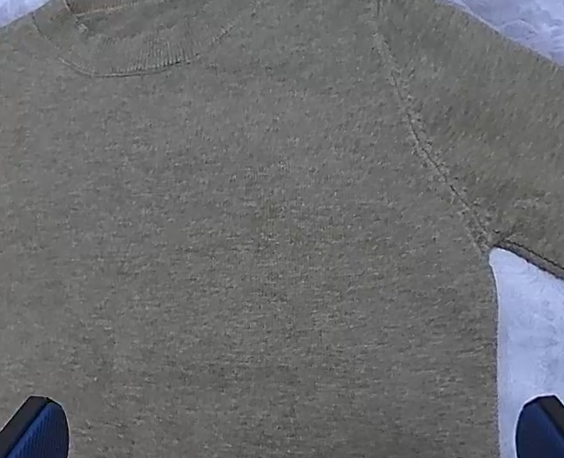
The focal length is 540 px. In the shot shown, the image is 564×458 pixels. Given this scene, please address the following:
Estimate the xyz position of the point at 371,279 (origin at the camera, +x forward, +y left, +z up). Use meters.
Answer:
(0.287, -0.049, -0.027)

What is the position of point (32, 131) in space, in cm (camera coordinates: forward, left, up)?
(34.6, 17.6, 7.0)

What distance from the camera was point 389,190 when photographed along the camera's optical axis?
0.304 meters

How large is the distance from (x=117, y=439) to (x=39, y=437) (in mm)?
186

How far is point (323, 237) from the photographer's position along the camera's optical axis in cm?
29.8

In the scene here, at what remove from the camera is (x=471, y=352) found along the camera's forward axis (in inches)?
10.45

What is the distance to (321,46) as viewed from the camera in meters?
0.338

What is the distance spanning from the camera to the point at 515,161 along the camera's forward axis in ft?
0.988

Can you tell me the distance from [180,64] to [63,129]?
9.2cm

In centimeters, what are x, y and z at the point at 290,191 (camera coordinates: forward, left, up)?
(31.0, -0.5, 2.2)

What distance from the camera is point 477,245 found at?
28.4cm

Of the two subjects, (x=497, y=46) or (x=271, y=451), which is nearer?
(x=271, y=451)

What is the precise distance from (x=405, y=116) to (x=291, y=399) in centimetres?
17.9

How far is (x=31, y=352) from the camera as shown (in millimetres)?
291

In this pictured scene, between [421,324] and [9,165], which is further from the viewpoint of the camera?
[9,165]

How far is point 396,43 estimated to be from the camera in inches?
13.09

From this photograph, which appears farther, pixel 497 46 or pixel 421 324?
pixel 497 46

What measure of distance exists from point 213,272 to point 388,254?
0.319 ft

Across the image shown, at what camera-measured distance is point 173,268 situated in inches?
11.85

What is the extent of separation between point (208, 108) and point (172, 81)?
3.7 cm

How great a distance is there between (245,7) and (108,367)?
25.1 cm
